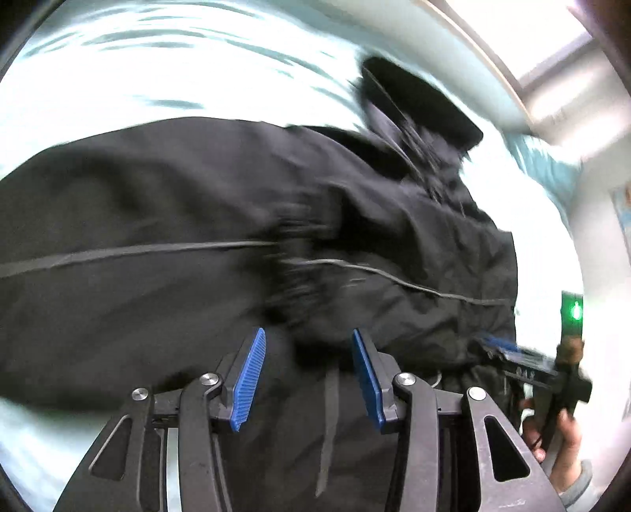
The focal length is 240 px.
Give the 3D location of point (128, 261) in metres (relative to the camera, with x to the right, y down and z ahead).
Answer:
(-0.113, -0.004, 0.119)

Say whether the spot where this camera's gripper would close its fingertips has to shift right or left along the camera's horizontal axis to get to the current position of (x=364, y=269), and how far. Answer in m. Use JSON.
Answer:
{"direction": "right", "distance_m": 0.043}

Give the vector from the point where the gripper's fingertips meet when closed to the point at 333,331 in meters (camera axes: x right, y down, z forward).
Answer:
(0.015, 0.011, 0.038)

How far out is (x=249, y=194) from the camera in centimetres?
17.2

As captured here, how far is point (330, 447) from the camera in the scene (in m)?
0.148

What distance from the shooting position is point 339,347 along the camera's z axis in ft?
0.554

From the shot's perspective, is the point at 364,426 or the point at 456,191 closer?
the point at 364,426

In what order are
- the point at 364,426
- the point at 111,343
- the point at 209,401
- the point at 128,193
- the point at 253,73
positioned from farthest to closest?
1. the point at 253,73
2. the point at 364,426
3. the point at 128,193
4. the point at 111,343
5. the point at 209,401

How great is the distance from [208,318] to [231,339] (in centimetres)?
1.9

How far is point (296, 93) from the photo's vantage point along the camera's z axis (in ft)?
0.845

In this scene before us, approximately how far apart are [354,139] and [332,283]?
0.170 metres

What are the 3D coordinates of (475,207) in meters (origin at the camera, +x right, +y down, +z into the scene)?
(0.286, -0.105, 0.348)

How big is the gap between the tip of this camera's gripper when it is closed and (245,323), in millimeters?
44

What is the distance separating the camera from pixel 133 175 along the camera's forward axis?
12.8cm

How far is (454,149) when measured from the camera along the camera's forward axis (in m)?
0.331

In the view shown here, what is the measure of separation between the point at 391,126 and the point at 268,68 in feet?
0.619

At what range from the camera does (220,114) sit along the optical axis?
7.79 inches

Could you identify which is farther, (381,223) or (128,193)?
(381,223)

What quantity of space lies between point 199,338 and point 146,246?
0.067 meters

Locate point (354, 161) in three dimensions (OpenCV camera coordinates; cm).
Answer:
(4.5, -11.3, 23.8)

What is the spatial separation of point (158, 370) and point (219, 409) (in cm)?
7.6

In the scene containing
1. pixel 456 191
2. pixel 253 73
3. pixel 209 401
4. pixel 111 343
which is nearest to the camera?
pixel 209 401

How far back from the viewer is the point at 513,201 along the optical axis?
480 millimetres

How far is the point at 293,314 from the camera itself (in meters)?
0.164

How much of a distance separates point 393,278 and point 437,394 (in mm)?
148

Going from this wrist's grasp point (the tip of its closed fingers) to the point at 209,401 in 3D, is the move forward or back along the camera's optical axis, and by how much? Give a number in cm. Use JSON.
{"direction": "back", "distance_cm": 6.3}
